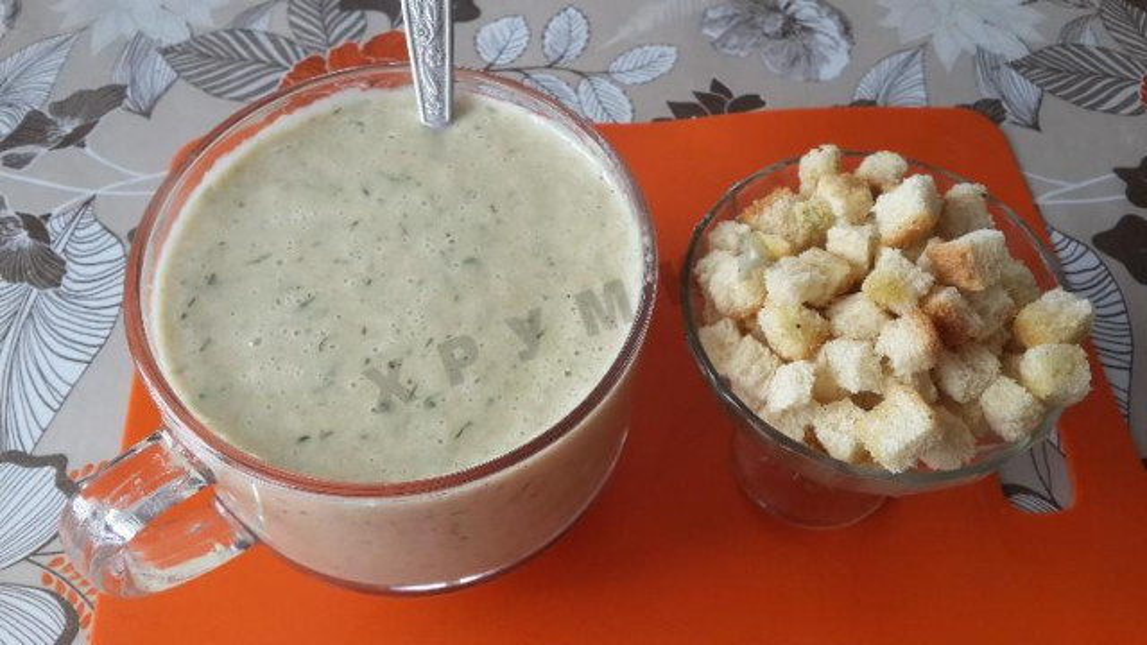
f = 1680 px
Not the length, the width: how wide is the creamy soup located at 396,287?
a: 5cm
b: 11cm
b: 11cm
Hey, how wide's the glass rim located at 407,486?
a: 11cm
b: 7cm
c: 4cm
a: 11cm
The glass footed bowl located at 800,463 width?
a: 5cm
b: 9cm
b: 9cm
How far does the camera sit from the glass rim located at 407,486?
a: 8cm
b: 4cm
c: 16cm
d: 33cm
d: 33cm
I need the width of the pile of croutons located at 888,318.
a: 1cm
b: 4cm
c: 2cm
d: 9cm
d: 9cm
